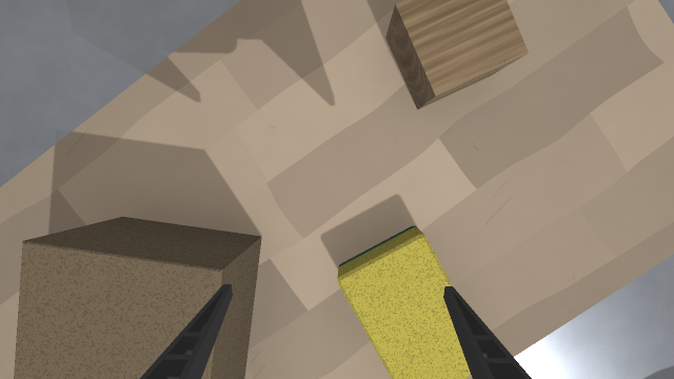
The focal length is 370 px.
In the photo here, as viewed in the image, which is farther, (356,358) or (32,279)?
(356,358)

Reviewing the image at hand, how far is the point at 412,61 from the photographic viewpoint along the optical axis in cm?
21.9

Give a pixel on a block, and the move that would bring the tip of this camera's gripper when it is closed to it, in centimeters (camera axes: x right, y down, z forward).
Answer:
[452, 44], offset (6.4, -12.1, 5.6)

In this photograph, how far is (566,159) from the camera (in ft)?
0.851

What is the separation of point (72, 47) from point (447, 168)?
28.6cm

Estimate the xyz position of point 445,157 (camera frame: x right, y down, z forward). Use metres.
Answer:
(0.078, -0.023, 0.262)

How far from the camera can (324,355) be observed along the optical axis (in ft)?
0.909

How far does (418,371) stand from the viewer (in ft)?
0.791

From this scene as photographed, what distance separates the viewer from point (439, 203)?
0.869 feet

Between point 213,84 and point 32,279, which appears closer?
point 32,279

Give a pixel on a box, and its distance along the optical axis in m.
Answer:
[130,298], 0.189 m

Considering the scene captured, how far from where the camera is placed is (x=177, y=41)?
0.863 ft

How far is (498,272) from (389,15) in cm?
20.0

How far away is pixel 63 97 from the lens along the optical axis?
26.9 cm

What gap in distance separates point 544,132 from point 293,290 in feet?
0.704

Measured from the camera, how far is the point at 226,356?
0.219 metres

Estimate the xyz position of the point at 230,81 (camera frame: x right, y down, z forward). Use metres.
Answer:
(-0.077, -0.078, 0.263)

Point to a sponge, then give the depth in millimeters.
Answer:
(404, 307), 238 millimeters

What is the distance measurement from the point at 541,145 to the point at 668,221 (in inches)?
4.15
